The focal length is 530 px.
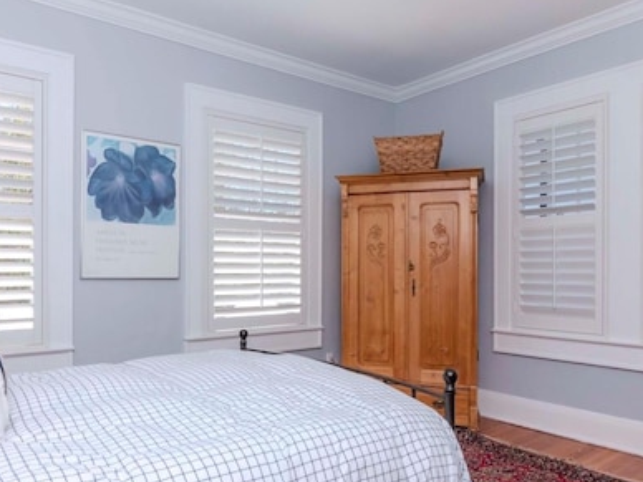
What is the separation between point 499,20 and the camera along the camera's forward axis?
145 inches

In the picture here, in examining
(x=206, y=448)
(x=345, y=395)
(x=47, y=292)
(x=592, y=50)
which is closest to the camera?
(x=206, y=448)

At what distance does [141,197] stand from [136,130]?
448mm

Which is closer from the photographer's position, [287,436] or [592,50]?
[287,436]

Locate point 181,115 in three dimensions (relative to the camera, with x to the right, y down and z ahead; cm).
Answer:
(-97, -86, 368)

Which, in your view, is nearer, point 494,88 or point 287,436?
point 287,436

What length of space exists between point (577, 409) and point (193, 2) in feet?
12.2

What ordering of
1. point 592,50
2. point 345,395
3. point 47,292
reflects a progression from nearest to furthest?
1. point 345,395
2. point 47,292
3. point 592,50

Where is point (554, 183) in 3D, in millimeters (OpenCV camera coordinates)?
(1664, -408, 3913)

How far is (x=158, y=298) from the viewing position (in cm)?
352

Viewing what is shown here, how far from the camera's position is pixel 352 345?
4167mm

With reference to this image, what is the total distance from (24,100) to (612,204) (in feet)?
12.2

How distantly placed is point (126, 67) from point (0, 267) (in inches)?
58.6

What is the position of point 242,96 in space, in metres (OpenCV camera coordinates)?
(-0.59, -1.07, 3.99)

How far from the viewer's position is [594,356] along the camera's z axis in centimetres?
364

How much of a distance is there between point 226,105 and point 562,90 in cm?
240

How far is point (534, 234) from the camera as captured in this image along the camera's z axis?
4.02m

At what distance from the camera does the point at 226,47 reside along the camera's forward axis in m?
3.89

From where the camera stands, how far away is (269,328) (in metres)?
4.04

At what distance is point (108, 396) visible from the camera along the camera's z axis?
1.81m

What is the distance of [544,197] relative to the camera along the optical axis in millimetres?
3974

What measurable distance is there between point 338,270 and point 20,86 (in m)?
2.68

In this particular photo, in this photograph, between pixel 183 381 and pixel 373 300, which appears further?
pixel 373 300
